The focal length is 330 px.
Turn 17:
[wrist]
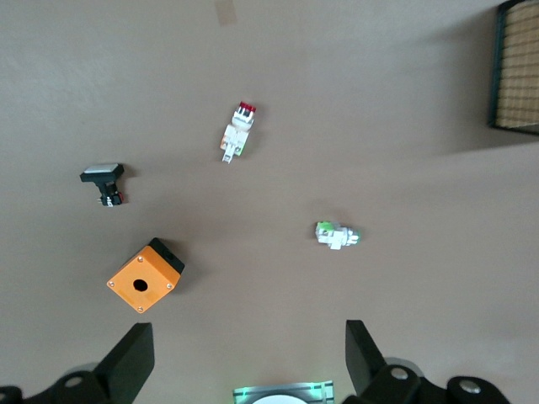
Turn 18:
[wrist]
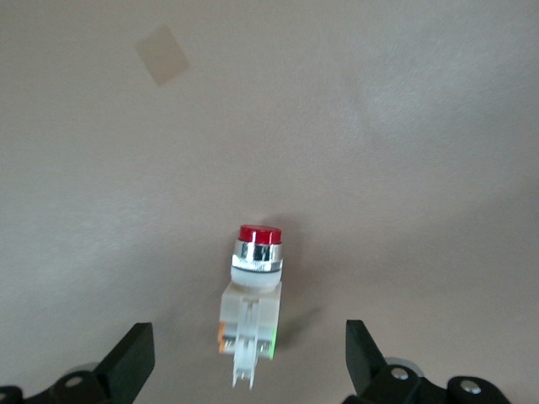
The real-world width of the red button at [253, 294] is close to 3.1 centimetres.
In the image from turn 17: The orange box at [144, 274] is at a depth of 47.4 centimetres.
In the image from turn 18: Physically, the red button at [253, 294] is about 8.5 centimetres in length.
